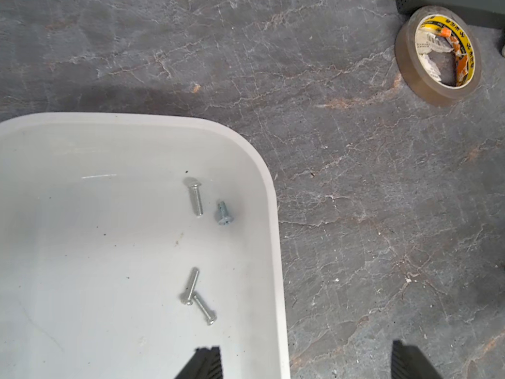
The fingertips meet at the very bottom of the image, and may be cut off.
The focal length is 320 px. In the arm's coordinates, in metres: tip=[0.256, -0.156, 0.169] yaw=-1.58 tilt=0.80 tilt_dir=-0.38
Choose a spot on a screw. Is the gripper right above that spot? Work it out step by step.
Screw: pixel (195, 296)
Going straight down, the gripper lands at: (228, 315)
Gap right in the image ≈ -0.024 m
Gap up in the image ≈ 0.013 m
Image right, in the arm's axes = (cos(yaw), sin(yaw)) = (cos(-1.58), sin(-1.58)) = (-0.009, -1.000)
Image up, in the arm's axes = (-sin(yaw), cos(yaw)) = (1.000, -0.009)
Move = gap right × image right + gap up × image up = -0.024 × (-0.009, -1.000) + 0.013 × (1.000, -0.009) = (0.013, 0.024) m
Target = tip + move = (0.256, -0.156) + (0.013, 0.024) = (0.269, -0.132) m
Length of the move = √(0.013² + 0.024²) = 0.027 m
Lined up (within 0.02 m)? 0.027 ≥ 0.02, so no
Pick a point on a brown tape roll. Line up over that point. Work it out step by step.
Brown tape roll: pixel (437, 24)
Going straight down, the gripper lands at: (228, 315)
Gap right in the image ≈ 0.208 m
Gap up in the image ≈ 0.273 m
Image right, in the arm's axes = (cos(yaw), sin(yaw)) = (cos(-1.58), sin(-1.58)) = (-0.009, -1.000)
Image up, in the arm's axes = (-sin(yaw), cos(yaw)) = (1.000, -0.009)
Move = gap right × image right + gap up × image up = 0.208 × (-0.009, -1.000) + 0.273 × (1.000, -0.009) = (0.271, -0.210) m
Target = tip + move = (0.256, -0.156) + (0.271, -0.210) = (0.527, -0.366) m
Length of the move = √(0.271² + (-0.210)²) = 0.343 m
Lined up before the move (within 0.02 m)? 0.343 ≥ 0.02, so no
